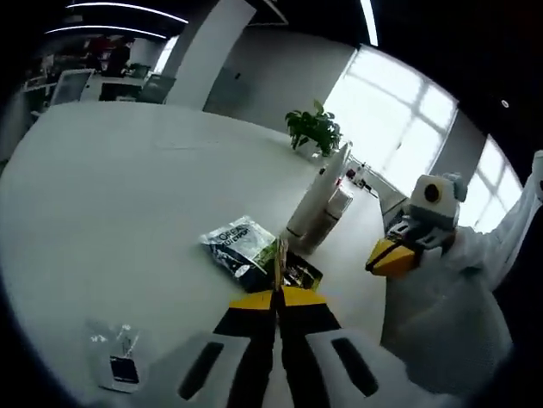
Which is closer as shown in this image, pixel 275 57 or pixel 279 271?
pixel 279 271

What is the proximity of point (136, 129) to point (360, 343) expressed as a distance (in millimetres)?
590

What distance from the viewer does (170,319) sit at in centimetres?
11.8

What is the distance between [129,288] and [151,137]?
411 millimetres

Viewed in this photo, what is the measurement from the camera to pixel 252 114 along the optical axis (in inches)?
107.39

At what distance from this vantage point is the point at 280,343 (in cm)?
14.5

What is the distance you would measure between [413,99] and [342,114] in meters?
1.13

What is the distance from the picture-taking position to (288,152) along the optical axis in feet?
3.15

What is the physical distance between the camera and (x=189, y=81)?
6.665 feet

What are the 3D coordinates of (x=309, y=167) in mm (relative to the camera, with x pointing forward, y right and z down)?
(876, 187, -181)

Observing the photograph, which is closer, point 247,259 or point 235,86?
point 247,259

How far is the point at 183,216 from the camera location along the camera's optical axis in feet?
0.76

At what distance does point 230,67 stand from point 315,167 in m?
3.14

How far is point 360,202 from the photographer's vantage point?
0.83 meters

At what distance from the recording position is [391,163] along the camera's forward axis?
78.53 inches

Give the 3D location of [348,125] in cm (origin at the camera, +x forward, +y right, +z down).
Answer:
(218.4, 105.3, -108.8)

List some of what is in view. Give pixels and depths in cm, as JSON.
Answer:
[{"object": "white table", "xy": [124, 195], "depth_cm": 19.8}]

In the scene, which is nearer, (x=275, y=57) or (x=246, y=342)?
(x=246, y=342)
